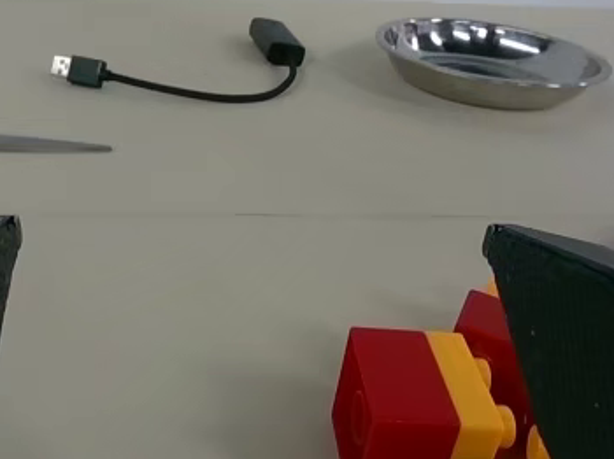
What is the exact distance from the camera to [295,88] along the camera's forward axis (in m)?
0.42

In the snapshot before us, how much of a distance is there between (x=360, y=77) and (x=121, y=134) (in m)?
0.18

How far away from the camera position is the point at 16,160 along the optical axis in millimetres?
296

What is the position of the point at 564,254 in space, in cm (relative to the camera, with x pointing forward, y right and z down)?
(8.8, 3.1, 0.3)

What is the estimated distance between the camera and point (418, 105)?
1.376 ft

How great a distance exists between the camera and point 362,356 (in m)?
0.18

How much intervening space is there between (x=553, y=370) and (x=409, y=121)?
31.5cm

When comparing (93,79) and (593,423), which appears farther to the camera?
(93,79)

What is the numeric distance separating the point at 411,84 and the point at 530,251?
0.37 m

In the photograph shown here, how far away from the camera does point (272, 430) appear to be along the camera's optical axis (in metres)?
0.19

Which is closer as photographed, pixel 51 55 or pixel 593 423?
pixel 593 423

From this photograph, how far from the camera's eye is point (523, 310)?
0.10 meters

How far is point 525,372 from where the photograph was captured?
3.87 inches

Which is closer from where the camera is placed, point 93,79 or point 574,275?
point 574,275

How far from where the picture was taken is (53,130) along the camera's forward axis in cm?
32.9

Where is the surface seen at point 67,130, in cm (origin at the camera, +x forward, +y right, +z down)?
(33.1, -11.9, -4.9)

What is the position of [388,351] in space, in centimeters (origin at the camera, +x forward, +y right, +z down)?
(18.2, 2.0, 3.1)

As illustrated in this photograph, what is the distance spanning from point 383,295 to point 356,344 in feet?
0.22

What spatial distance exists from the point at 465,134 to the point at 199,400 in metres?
0.25

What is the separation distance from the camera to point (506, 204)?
1.059 ft
